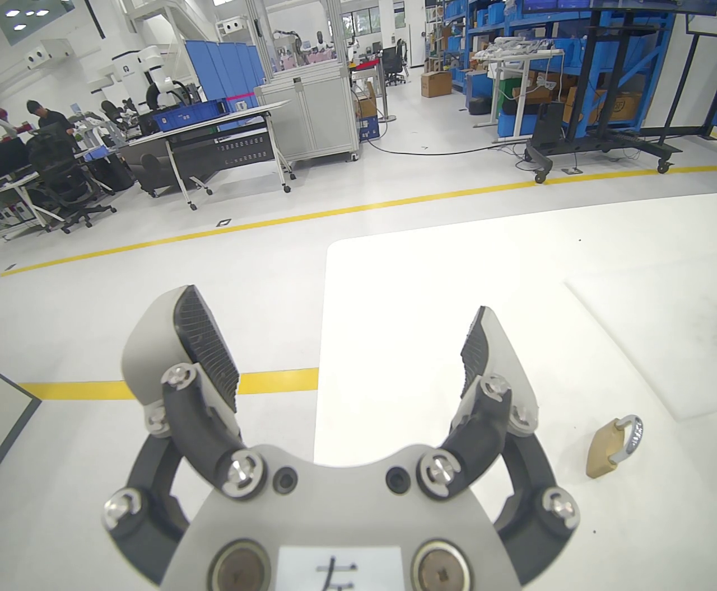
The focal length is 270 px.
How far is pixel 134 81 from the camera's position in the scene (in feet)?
9.275

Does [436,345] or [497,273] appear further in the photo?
[497,273]

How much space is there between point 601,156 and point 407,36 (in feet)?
20.409

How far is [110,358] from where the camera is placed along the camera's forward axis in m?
1.504

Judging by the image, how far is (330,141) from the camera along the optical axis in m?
2.825

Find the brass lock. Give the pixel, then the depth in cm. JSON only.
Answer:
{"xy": [608, 450], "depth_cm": 19.8}

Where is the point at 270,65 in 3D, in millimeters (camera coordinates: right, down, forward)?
(-750, -2220, 2460)

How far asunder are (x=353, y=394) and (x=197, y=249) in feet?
7.446

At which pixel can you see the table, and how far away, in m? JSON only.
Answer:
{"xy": [425, 290], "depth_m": 0.394}

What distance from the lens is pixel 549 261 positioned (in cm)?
39.3

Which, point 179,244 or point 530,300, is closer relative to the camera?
point 530,300

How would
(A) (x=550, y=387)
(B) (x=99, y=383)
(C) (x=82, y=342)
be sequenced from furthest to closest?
1. (C) (x=82, y=342)
2. (B) (x=99, y=383)
3. (A) (x=550, y=387)

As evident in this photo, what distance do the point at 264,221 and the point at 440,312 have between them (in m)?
2.172

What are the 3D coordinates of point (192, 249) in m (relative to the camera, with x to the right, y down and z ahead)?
(-1.283, -0.391, 2.163)

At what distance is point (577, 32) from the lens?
198.3 cm

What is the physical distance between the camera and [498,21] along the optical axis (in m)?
2.796

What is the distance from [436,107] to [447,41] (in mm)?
1874

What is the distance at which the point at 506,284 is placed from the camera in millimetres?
376

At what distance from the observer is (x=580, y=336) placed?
302 millimetres
